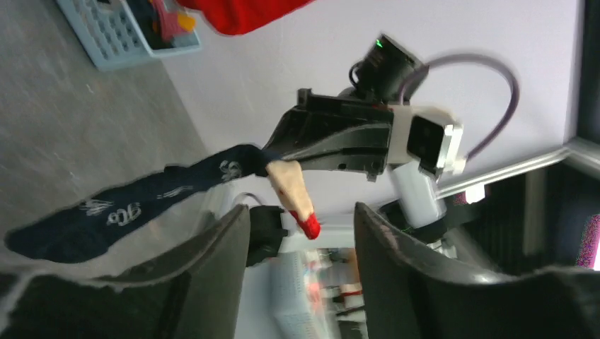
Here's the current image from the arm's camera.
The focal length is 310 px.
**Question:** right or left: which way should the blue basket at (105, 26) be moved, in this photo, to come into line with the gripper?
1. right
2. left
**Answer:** 1

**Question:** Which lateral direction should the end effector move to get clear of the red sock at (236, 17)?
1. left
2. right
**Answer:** 2

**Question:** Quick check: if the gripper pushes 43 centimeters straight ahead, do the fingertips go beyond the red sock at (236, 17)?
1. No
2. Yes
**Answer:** 2

